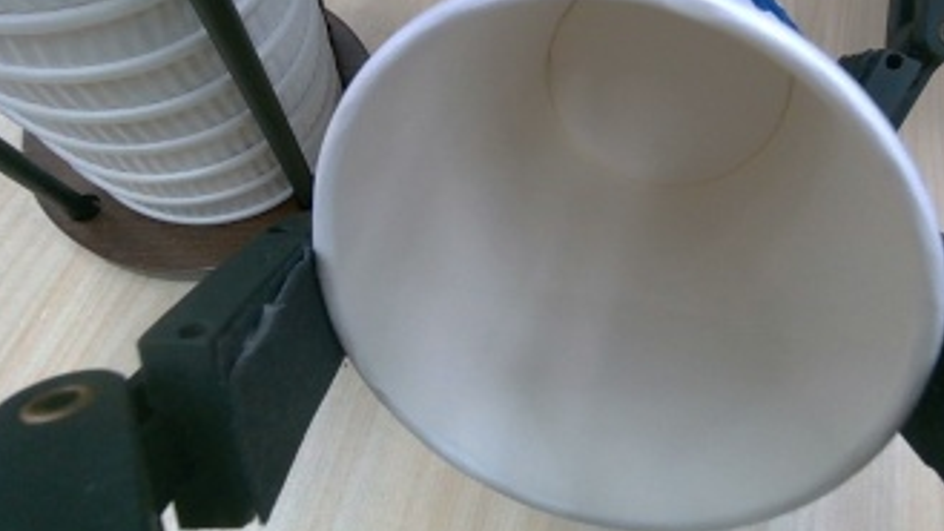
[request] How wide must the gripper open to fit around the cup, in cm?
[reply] 7.7
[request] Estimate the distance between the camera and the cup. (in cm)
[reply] 13.2
